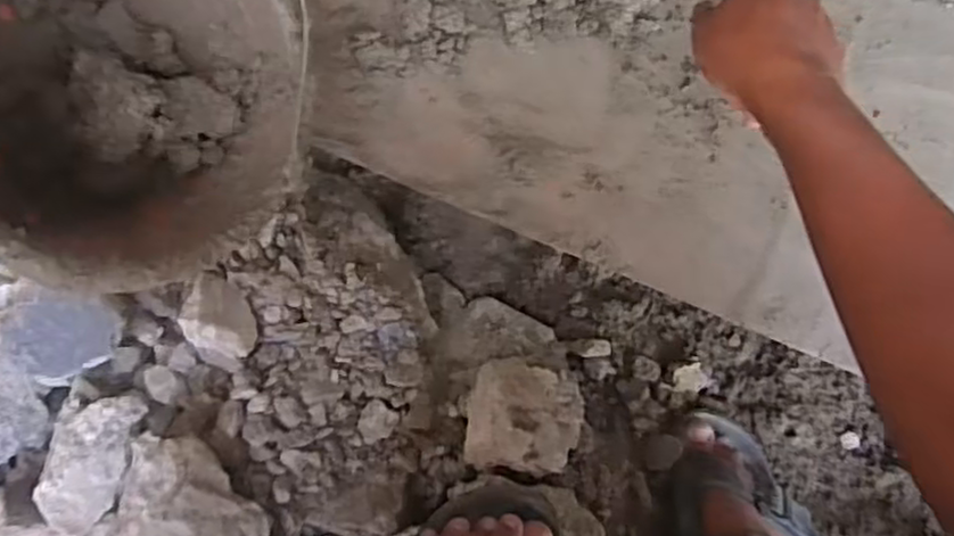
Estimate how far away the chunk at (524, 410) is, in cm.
58.6
